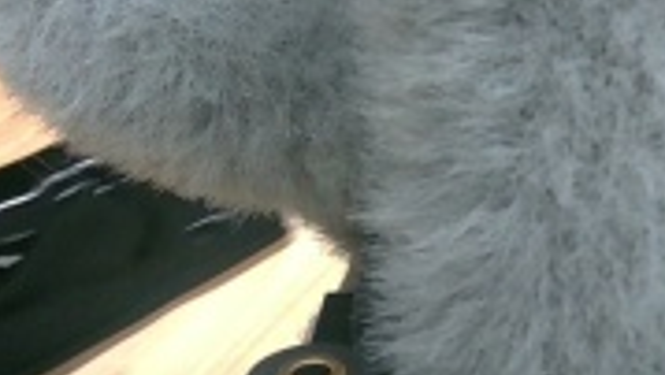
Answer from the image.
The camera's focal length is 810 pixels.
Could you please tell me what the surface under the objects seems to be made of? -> Light-coloured wood
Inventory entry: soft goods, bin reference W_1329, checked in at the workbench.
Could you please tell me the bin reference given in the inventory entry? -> The bin reference is W_1329.
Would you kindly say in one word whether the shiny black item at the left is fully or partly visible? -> Partly
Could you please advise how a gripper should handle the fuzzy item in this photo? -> Please grip it gently but firmly, taking care not to snag or pull out its fibres.
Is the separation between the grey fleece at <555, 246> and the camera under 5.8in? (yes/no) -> yes
